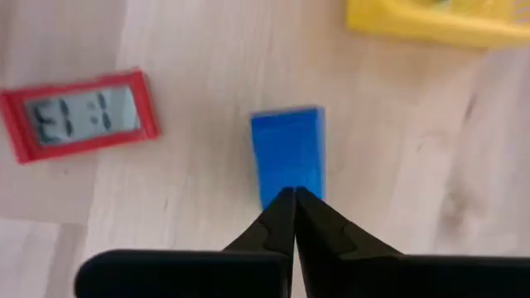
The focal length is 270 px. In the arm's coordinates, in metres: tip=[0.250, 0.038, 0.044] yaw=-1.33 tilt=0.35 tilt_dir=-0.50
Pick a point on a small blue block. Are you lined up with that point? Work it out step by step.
Small blue block: at (286, 149)
Where the gripper would land: (269, 180)
Offset right in the image ≈ 0.008 m
Offset up in the image ≈ 0.017 m
Image right, in the arm's axes = (cos(yaw), sin(yaw)) = (cos(-1.33), sin(-1.33)) = (0.238, -0.971)
Image up, in the arm's axes = (-sin(yaw), cos(yaw)) = (0.971, 0.238)
Move = offset right × image right + offset up × image up = 0.008 × (0.238, -0.971) + 0.017 × (0.971, 0.238) = (0.018, -0.004) m
Target = tip + move = (0.250, 0.038) + (0.018, -0.004) = (0.268, 0.034) m
Length of the move = √(0.018² + (-0.004)²) = 0.018 m
Lined up (within 0.02 m)? 0.018 < 0.02, so yes
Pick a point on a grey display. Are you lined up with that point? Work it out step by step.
Grey display: at (78, 116)
Where the gripper would land: (269, 180)
Offset right in the image ≈ -0.094 m
Offset up in the image ≈ 0.034 m
Image right, in the arm's axes = (cos(yaw), sin(yaw)) = (cos(-1.33), sin(-1.33)) = (0.238, -0.971)
Image up, in the arm's axes = (-sin(yaw), cos(yaw)) = (0.971, 0.238)
Move = offset right × image right + offset up × image up = -0.094 × (0.238, -0.971) + 0.034 × (0.971, 0.238) = (0.011, 0.099) m
Target = tip + move = (0.250, 0.038) + (0.011, 0.099) = (0.261, 0.137) m
Length of the move = √(0.011² + 0.099²) = 0.100 m
Lined up (within 0.02 m)? 0.100 ≥ 0.02, so no
